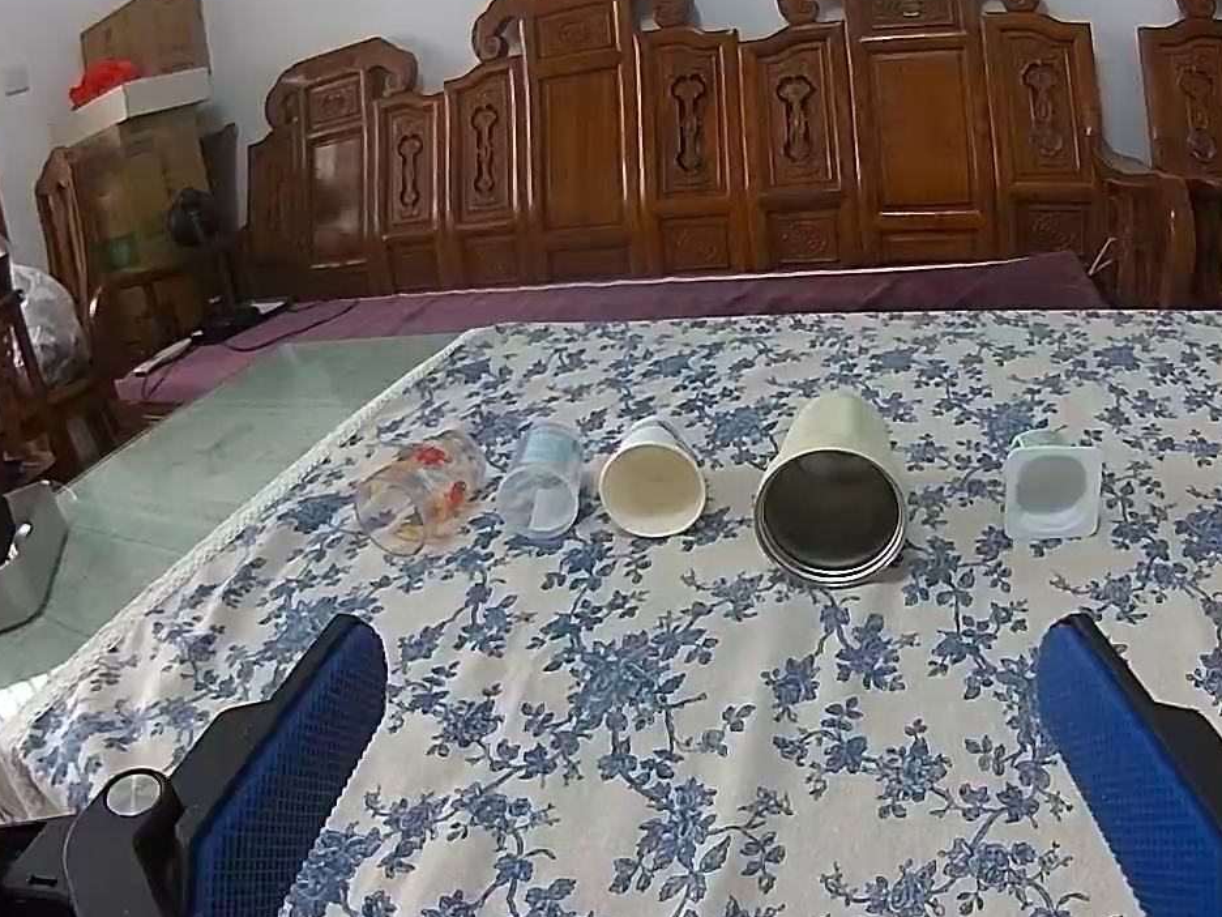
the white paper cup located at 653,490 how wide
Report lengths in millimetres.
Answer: about 76 mm
